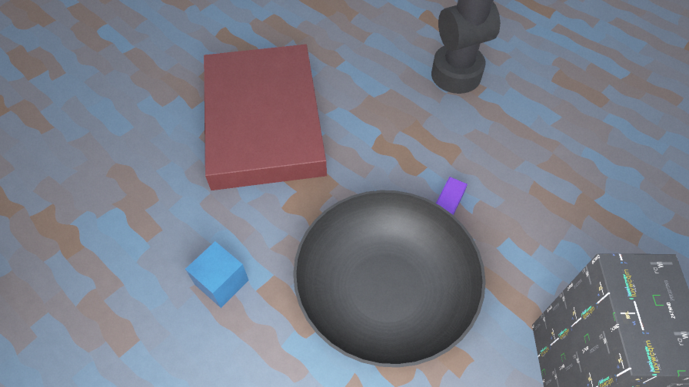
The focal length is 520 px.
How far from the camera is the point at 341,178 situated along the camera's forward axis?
635 millimetres

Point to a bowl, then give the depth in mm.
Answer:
(389,279), 559 mm

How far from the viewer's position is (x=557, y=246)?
1.918 feet

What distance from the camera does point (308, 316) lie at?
1.624 ft

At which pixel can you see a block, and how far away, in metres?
(451,194), 0.598 metres

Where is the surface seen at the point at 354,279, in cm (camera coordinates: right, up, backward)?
(1.1, -9.2, -55.9)

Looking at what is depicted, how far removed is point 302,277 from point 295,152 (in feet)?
0.52

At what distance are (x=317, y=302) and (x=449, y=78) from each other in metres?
0.35

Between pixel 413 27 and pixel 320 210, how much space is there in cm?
34.4

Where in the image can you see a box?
(261, 118)

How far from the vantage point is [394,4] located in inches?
31.89

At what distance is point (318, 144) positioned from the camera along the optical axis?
622 millimetres

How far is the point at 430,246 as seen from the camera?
1.873 feet

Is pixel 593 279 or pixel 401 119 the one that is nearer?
pixel 593 279

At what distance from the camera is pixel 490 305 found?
54.7cm

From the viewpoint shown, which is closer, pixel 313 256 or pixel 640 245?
pixel 313 256

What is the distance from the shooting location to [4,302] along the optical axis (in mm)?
550

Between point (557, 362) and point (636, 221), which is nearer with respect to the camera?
point (557, 362)

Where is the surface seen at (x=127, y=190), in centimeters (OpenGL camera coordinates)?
(-25.9, 0.4, -62.6)

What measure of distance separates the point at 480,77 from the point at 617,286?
0.39m
